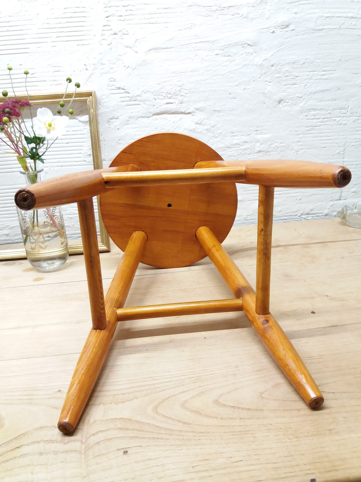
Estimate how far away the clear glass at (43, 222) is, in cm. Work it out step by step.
Opposite edges: (31, 171), (51, 270)
True size ≈ 22.1 cm
Apparent size = sqrt((51 - 31)^2 + (270 - 171)^2) = 101 px
Focal length ≈ 390 px
Depth = focal length * true size / apparent size = 390 * 22.1 / 101 = 85.3 cm
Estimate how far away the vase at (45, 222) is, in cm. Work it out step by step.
Opposite edges: (31, 171), (51, 270)
True size ≈ 22.1 cm
Apparent size = sqrt((51 - 31)^2 + (270 - 171)^2) = 101 px
Depth = focal length * true size / apparent size = 390 * 22.1 / 101 = 85.3 cm
